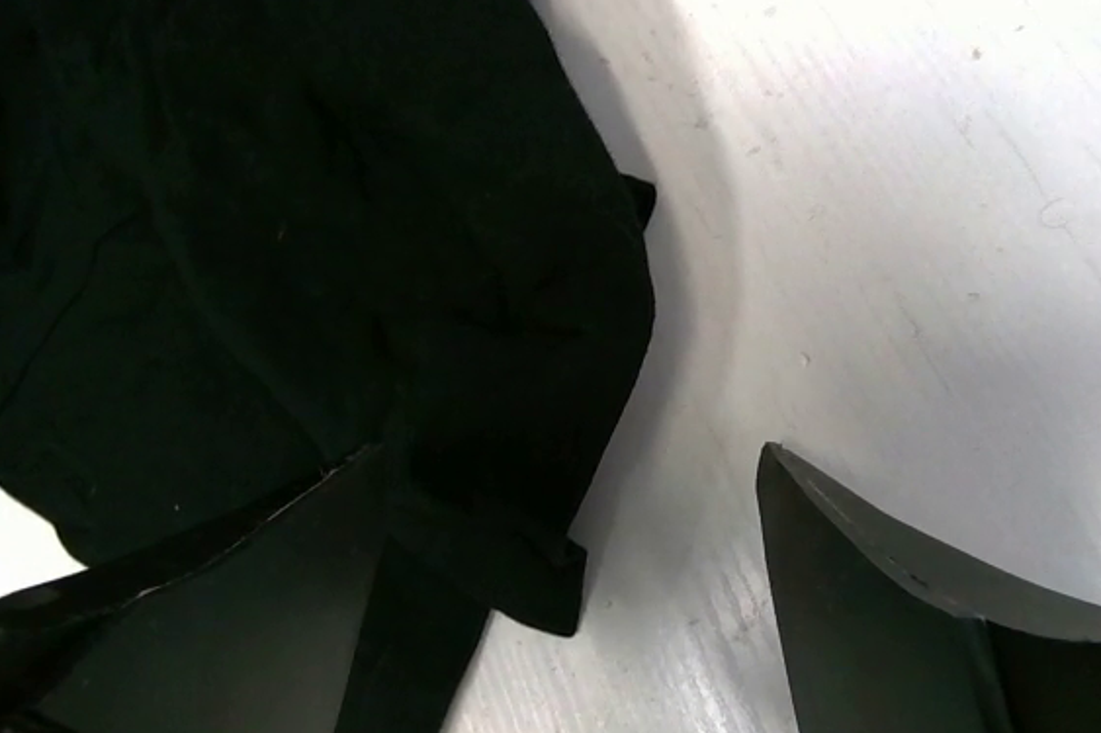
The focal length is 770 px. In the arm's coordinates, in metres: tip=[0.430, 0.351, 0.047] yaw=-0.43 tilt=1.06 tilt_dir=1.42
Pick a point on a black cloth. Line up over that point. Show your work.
Black cloth: at (311, 214)
Where the gripper would land: (587, 466)
Error right in the image ≈ -0.073 m
Error up in the image ≈ 0.061 m
Image right, in the arm's axes = (cos(yaw), sin(yaw)) = (cos(-0.43), sin(-0.43)) = (0.909, -0.417)
Image up, in the arm's axes = (-sin(yaw), cos(yaw)) = (0.417, 0.909)
Move = error right × image right + error up × image up = -0.073 × (0.909, -0.417) + 0.061 × (0.417, 0.909) = (-0.041, 0.086) m
New position = tip + move = (0.430, 0.351) + (-0.041, 0.086) = (0.389, 0.437) m
Length of the move = √((-0.041)² + 0.086²) = 0.095 m
Lined up to begin with (within 0.02 m)? 0.095 ≥ 0.02, so no
